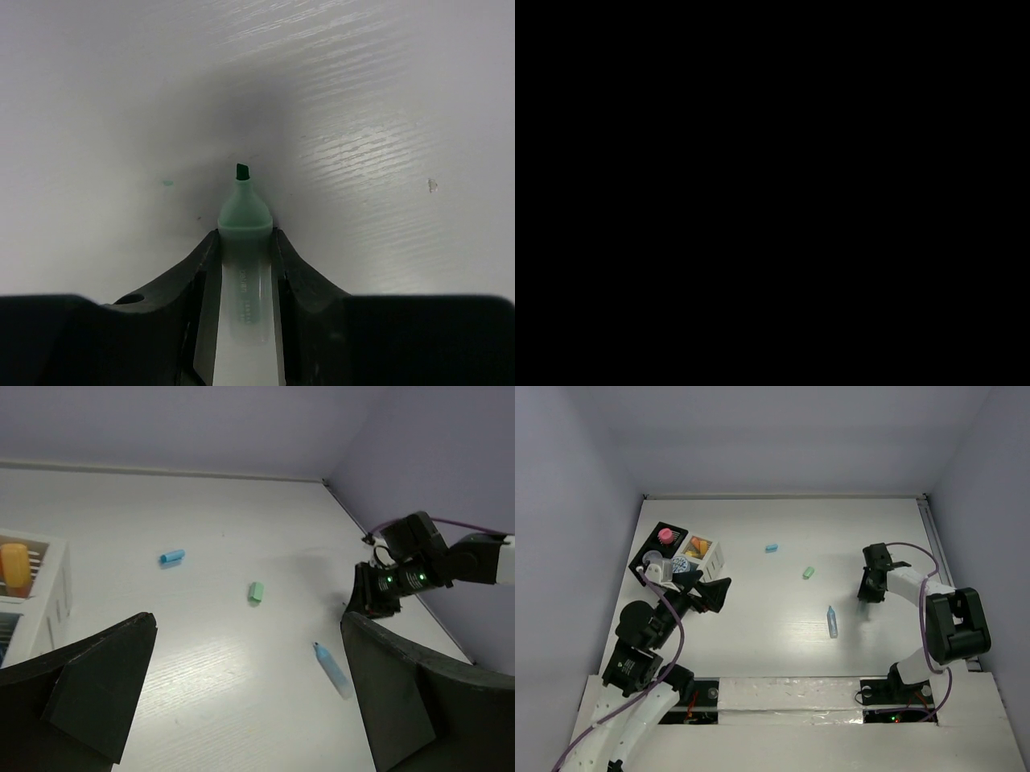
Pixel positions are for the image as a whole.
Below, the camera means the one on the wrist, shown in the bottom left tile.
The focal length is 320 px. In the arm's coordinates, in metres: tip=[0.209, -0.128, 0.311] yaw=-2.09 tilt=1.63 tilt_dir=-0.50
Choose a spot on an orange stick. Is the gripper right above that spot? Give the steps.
Orange stick: pixel (15, 564)
Going straight down, the gripper lands at: (152, 765)
Error right in the image ≈ -0.190 m
Error up in the image ≈ 0.146 m
Image right, in the arm's axes = (cos(yaw), sin(yaw)) = (cos(-2.09), sin(-2.09)) = (-0.496, -0.868)
Image up, in the arm's axes = (-sin(yaw), cos(yaw)) = (0.868, -0.496)
Move = error right × image right + error up × image up = -0.190 × (-0.496, -0.868) + 0.146 × (0.868, -0.496) = (0.221, 0.093) m
Goal = tip + move = (0.209, -0.128) + (0.221, 0.093) = (0.430, -0.035) m
Distance to move = √(0.221² + 0.093²) = 0.240 m
Lined up (within 0.02 m)? 0.240 ≥ 0.02, so no
